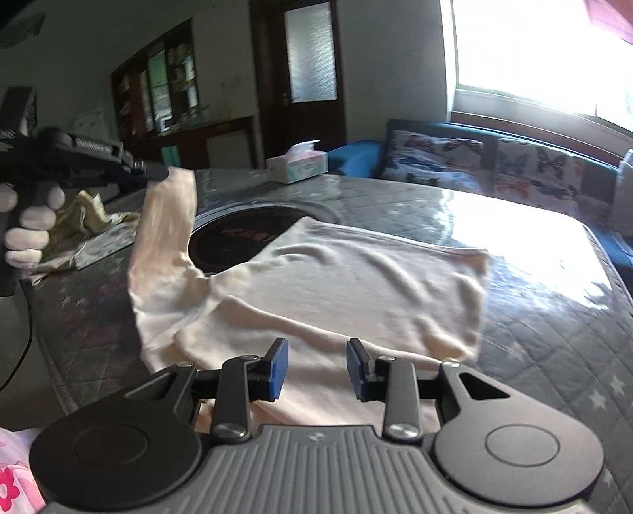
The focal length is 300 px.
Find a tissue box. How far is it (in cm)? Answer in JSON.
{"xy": [297, 162], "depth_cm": 64.2}
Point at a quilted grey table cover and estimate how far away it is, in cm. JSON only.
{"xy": [554, 316], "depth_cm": 24.0}
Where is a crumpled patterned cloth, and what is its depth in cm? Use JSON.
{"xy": [91, 233], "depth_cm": 51.6}
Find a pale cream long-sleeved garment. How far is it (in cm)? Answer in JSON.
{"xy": [348, 285], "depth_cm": 31.1}
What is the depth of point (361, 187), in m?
0.606
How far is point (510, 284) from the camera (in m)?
0.296
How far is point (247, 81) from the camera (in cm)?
224.7
